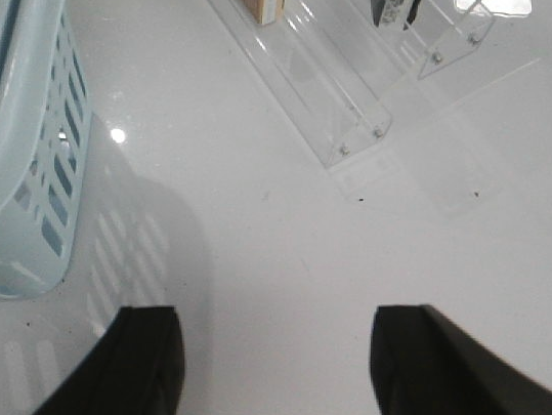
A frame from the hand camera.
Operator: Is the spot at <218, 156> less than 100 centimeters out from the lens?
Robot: yes
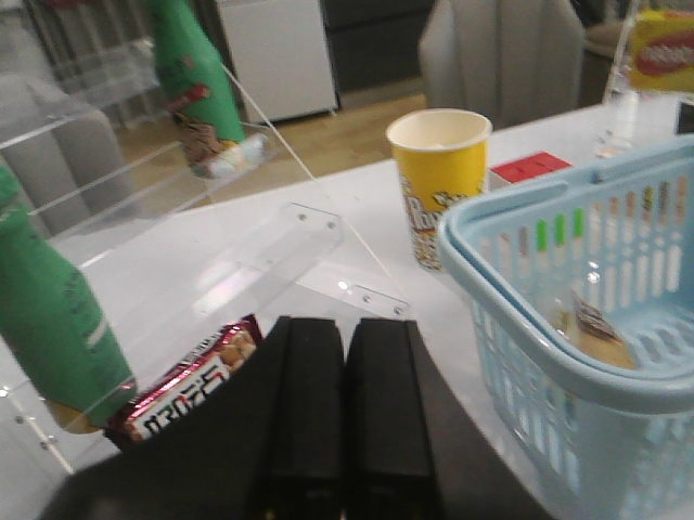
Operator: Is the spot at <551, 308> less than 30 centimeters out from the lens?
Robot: no
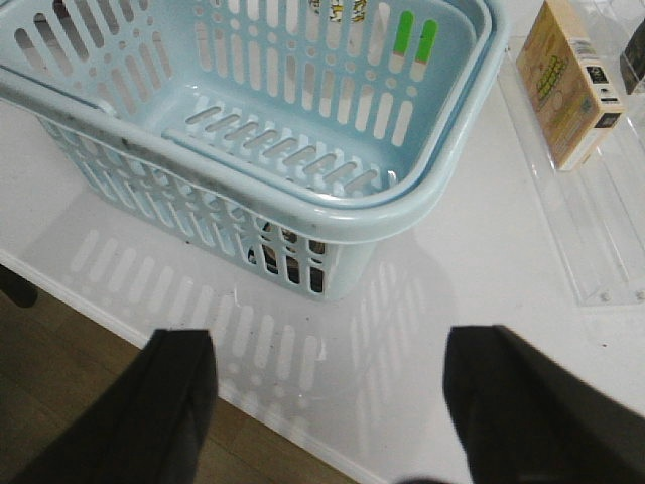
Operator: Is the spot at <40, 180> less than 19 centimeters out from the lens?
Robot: no
